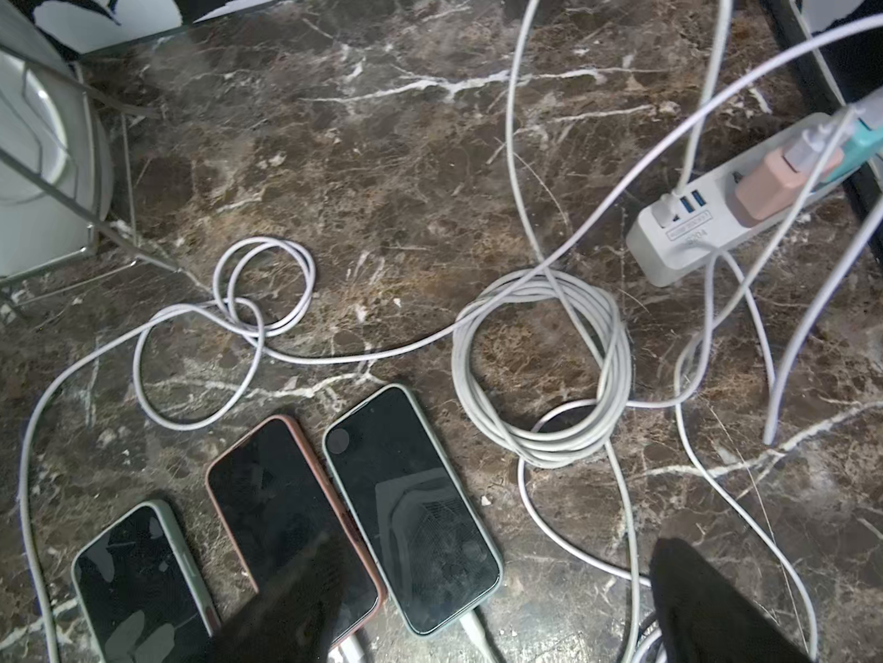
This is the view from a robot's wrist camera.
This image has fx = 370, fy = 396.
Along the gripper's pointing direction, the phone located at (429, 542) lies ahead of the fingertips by 10.5 centimetres.
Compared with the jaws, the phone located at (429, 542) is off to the left.
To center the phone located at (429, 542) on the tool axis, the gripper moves 4.4 centimetres to the left and 13.9 centimetres down.
